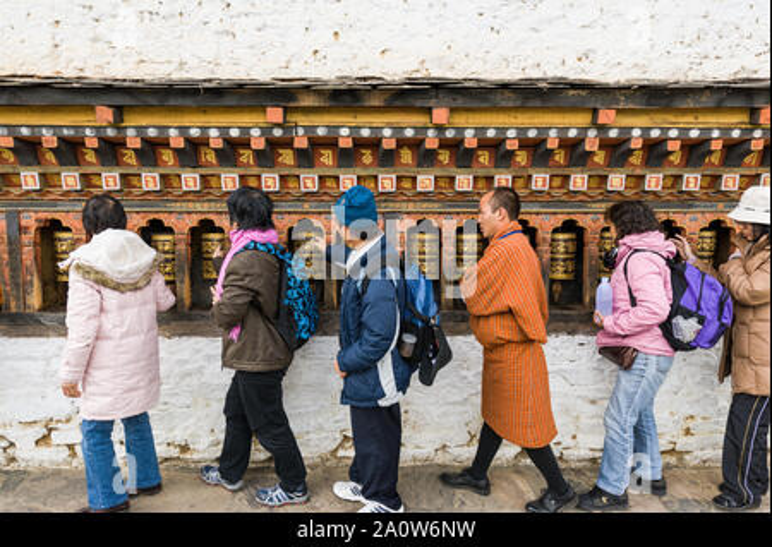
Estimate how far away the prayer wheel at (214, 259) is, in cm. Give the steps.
Edges: (213, 232), (213, 280)
Actual size ≈ 35.2 cm
Size in the image = 280 - 232 = 48 px
Focal length ≈ 470 px
Distance = focal length × actual size / size in the image = 470 × 35.2 / 48 = 344.7 cm
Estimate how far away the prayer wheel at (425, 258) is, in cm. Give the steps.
Edges: (426, 231), (426, 278)
Actual size ≈ 34.0 cm
Size in the image = 278 - 231 = 47 px
Distance = focal length × actual size / size in the image = 470 × 34.0 / 47 = 340.0 cm
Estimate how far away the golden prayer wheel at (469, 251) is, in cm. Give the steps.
Edges: (459, 232), (459, 277)
Actual size ≈ 33.0 cm
Size in the image = 277 - 232 = 45 px
Distance = focal length × actual size / size in the image = 470 × 33.0 / 45 = 344.7 cm
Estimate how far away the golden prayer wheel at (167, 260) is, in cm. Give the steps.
Edges: (165, 232), (167, 281)
Actual size ≈ 36.3 cm
Size in the image = √((167 - 165)² + (281 - 232)²) = 49 px
Distance = focal length × actual size / size in the image = 470 × 36.3 / 49 = 348.2 cm
